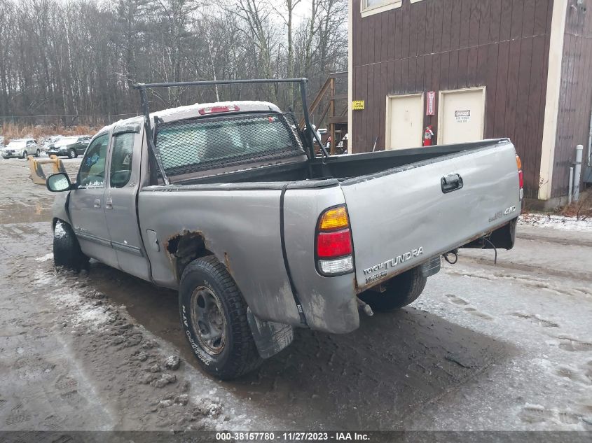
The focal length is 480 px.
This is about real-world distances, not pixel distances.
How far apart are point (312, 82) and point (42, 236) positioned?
30425 millimetres

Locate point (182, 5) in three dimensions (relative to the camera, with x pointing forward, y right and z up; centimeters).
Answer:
(3969, -934, 1776)

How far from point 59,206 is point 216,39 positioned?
34.5m

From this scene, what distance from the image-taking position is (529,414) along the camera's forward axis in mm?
2930

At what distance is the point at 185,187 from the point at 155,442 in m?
1.68

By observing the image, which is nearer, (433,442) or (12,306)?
(433,442)

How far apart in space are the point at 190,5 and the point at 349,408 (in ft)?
134

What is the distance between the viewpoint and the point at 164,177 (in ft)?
13.1

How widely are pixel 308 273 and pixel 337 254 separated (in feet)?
0.65

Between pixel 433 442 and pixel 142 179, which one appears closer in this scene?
pixel 433 442

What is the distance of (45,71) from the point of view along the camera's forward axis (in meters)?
61.1

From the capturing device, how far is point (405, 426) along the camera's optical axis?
2875mm

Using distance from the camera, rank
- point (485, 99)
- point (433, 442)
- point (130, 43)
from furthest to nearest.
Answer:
point (130, 43), point (485, 99), point (433, 442)

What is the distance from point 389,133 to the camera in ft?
41.9

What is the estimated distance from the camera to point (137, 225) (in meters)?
4.15

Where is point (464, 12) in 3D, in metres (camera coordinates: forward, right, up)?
(10.52, 3.67, 4.57)

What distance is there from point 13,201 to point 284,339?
12291mm

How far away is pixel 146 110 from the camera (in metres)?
3.99

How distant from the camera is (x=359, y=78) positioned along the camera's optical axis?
1322 centimetres

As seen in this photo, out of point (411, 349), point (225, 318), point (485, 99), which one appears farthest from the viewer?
point (485, 99)

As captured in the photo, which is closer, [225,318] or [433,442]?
[433,442]

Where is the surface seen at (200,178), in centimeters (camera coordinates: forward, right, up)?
(437, -87, 39)

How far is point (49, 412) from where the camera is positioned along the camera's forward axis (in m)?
3.15
